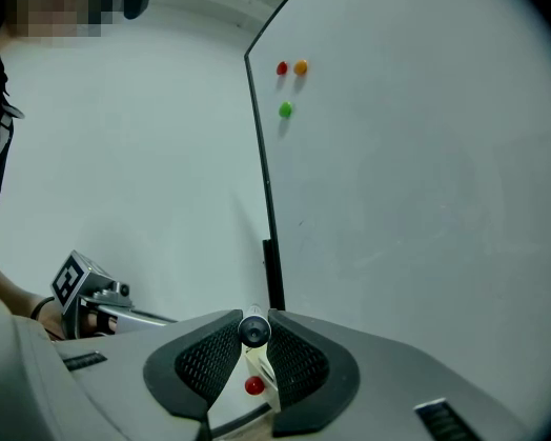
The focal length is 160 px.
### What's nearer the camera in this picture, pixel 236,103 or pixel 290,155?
pixel 290,155

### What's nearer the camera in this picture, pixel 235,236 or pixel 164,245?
pixel 164,245

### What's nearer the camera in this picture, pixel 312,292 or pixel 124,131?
pixel 312,292

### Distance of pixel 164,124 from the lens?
0.600 m

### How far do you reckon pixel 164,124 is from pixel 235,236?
0.657 m

